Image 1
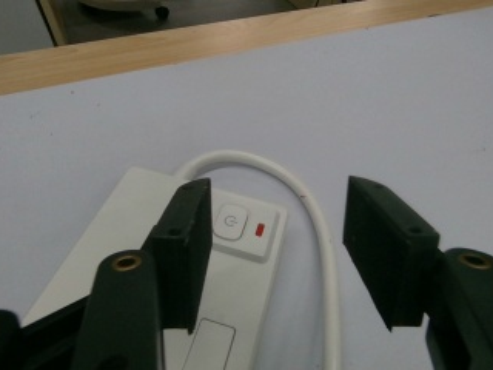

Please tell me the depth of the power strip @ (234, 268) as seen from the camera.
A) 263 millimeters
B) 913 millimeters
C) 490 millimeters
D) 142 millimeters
D
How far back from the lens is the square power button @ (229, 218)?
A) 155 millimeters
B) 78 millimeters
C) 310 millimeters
A
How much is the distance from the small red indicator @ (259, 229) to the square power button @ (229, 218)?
14 millimeters
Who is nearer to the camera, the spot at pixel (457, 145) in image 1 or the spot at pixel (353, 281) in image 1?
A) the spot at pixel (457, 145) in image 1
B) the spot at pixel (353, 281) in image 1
B
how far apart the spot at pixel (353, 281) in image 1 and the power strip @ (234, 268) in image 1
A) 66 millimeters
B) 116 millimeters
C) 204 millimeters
A
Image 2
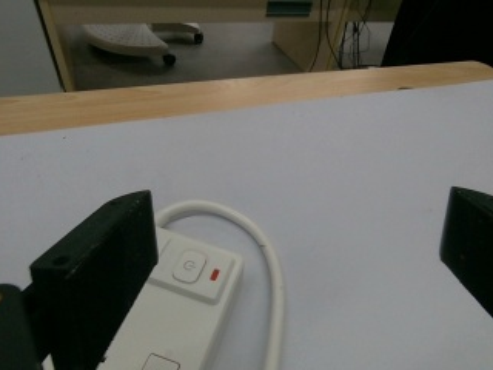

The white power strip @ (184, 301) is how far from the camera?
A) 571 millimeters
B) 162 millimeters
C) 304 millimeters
B
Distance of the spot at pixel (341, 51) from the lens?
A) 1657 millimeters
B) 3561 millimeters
A
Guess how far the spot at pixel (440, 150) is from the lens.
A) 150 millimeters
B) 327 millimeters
B
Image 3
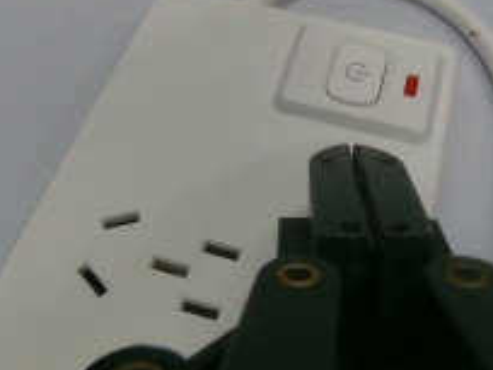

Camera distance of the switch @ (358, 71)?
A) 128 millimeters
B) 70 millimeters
A
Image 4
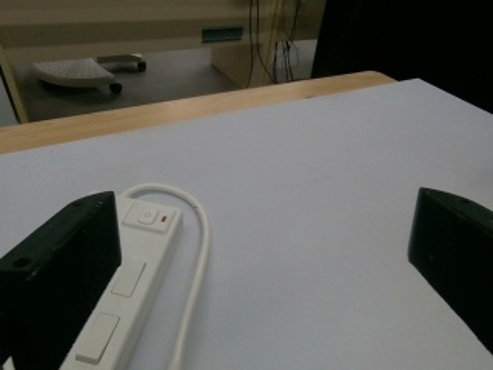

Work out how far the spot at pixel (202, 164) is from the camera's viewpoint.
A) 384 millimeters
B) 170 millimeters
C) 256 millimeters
A
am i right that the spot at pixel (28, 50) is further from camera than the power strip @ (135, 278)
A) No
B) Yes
B
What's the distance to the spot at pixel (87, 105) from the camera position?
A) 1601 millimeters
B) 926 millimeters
A
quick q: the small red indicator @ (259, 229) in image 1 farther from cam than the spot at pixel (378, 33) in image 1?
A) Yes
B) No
B
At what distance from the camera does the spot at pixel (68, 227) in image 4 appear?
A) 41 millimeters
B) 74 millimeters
B
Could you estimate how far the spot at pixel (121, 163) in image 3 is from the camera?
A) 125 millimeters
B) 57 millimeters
A
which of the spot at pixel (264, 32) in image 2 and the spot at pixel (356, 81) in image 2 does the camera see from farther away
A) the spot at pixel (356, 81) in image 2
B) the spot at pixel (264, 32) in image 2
B
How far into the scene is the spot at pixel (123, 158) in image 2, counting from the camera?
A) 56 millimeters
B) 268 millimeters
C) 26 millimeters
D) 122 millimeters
B
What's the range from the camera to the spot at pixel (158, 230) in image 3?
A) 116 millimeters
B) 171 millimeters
A
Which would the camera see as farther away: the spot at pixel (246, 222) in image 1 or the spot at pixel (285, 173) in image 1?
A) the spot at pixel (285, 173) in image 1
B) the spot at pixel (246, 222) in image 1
A
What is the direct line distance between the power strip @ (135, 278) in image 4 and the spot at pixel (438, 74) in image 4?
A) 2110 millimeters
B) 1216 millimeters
B
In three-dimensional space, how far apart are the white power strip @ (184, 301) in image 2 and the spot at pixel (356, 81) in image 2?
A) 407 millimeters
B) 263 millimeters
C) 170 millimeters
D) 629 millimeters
A
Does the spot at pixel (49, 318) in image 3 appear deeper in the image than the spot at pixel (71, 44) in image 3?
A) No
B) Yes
A
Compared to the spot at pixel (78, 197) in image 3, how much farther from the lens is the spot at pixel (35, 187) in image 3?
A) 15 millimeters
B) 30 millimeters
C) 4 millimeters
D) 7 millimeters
B
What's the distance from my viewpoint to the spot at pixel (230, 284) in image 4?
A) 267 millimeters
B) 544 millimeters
A
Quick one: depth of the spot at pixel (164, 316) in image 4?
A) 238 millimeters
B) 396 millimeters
A
